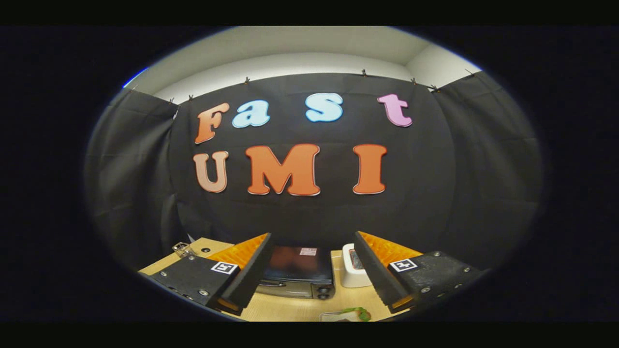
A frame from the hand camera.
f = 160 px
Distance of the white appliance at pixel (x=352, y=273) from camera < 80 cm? Yes
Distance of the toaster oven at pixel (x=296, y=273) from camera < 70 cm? Yes
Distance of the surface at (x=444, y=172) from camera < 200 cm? Yes
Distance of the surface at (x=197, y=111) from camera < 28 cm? No
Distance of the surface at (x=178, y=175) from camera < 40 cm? No
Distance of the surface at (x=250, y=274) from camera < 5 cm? No
